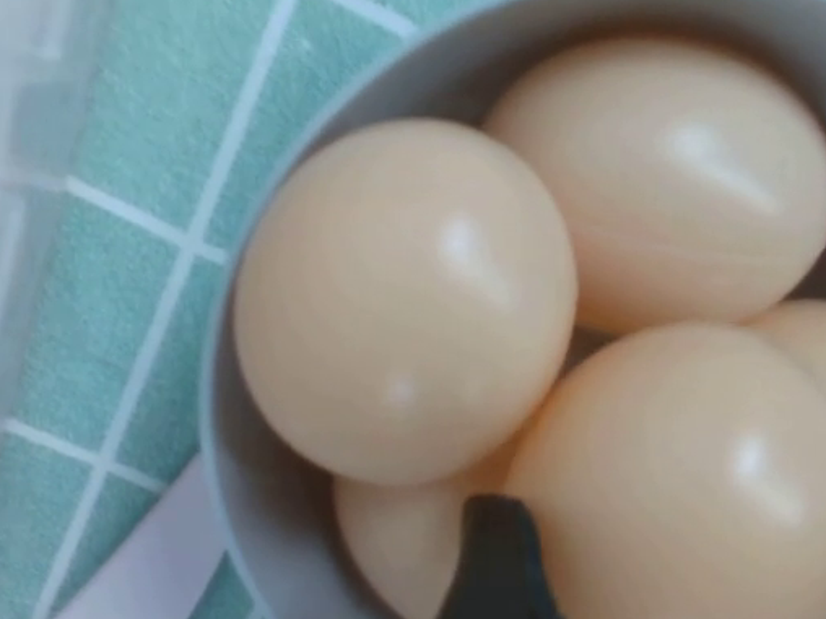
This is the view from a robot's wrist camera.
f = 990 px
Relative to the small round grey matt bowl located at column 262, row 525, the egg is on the right in the image.
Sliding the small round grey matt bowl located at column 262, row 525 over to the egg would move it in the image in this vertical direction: up.
